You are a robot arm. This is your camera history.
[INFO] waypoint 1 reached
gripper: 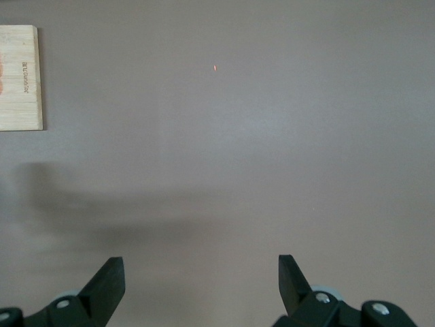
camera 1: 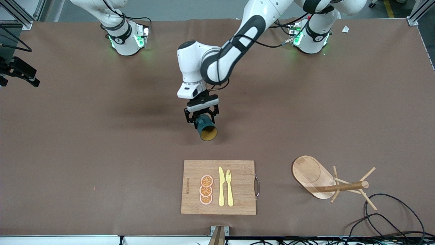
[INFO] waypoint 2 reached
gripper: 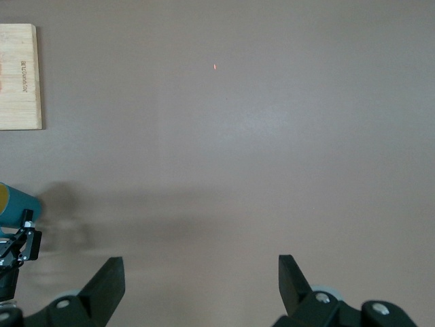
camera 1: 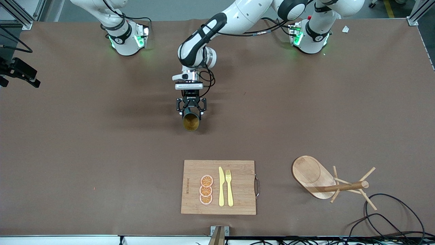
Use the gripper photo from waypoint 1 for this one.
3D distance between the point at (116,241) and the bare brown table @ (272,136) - 45.6 cm
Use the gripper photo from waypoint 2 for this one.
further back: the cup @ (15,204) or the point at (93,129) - the point at (93,129)
